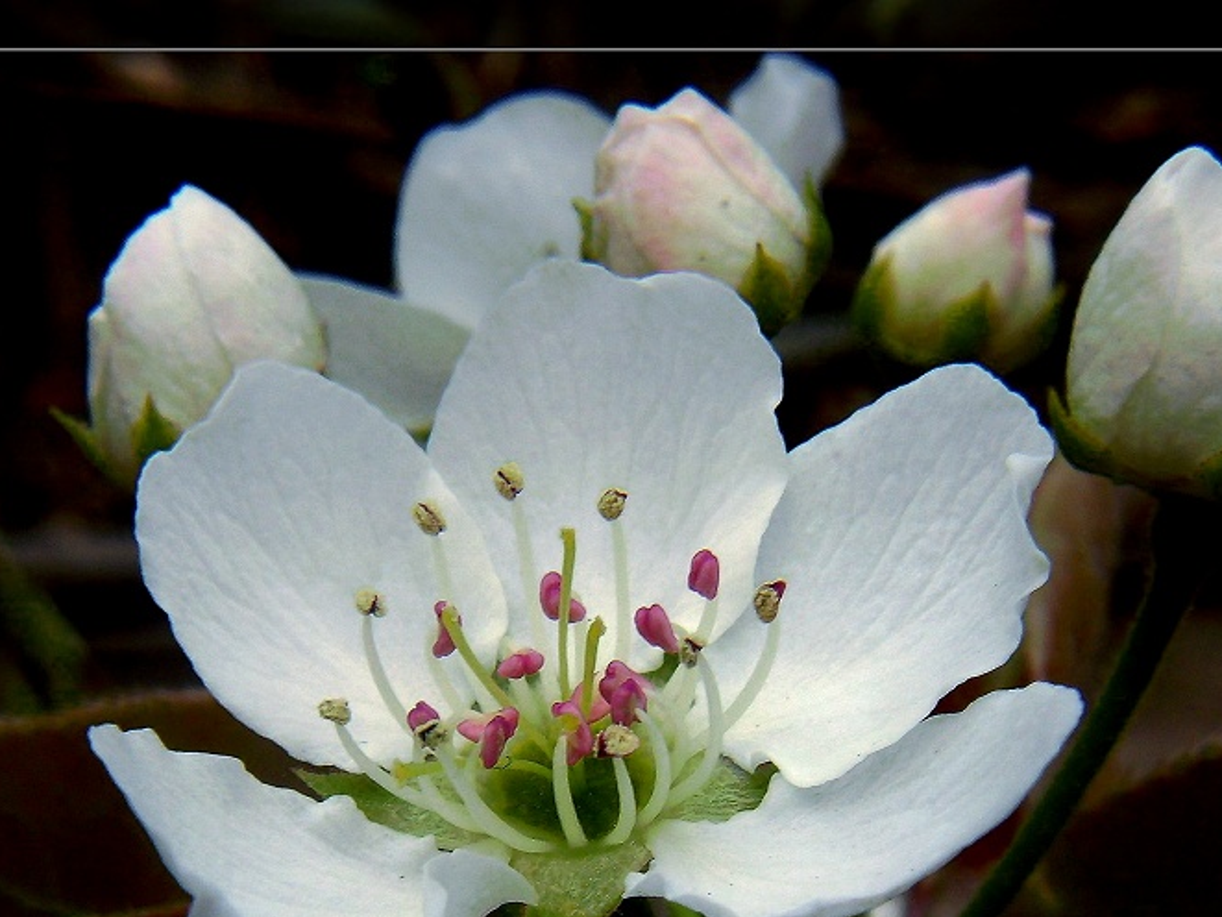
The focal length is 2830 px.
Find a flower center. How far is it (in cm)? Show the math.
Pixel: (561, 703)
Edge pixels: (342, 744), (771, 659)
Apparent size = √((771 - 342)² + (744 - 659)²) = 437 px
Real size ≈ 1.4 cm
Distance = focal length × real size / apparent size = 2830 × 1.4 / 437 = 9.1 cm
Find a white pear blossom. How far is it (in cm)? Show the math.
Pixel: (586, 633)
Edge pixels: (91, 736), (1045, 574)
Apparent size = √((1045 - 91)² + (736 - 574)²) = 968 px
Real size ≈ 3.0 cm
Distance = focal length × real size / apparent size = 2830 × 3.0 / 968 = 8.8 cm
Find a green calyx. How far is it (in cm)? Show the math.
Pixel: (561, 868)
Edge pixels: (302, 779), (753, 808)
Apparent size = √((753 - 302)² + (808 - 779)²) = 452 px
Real size ≈ 1.4 cm
Distance = focal length × real size / apparent size = 2830 × 1.4 / 452 = 8.8 cm
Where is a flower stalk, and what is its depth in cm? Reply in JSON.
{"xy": [1091, 738], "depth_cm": 8.9}
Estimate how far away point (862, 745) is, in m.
0.084
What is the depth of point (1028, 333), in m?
0.093
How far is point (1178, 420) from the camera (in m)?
0.084
